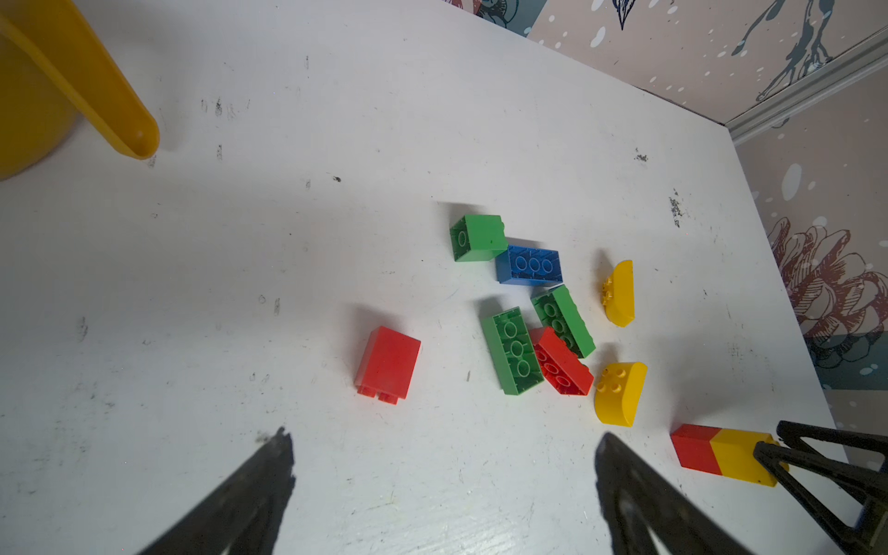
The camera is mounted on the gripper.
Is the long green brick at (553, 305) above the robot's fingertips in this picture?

yes

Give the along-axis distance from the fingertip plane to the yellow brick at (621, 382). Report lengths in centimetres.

approx. 16.1 centimetres

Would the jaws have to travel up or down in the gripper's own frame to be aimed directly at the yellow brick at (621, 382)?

down

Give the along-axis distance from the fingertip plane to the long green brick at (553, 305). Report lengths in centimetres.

approx. 18.8 centimetres

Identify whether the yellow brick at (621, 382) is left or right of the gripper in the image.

right

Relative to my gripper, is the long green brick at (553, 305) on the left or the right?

right

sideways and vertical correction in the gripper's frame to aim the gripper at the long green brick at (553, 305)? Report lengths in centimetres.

right 10.6 centimetres, down 7.2 centimetres

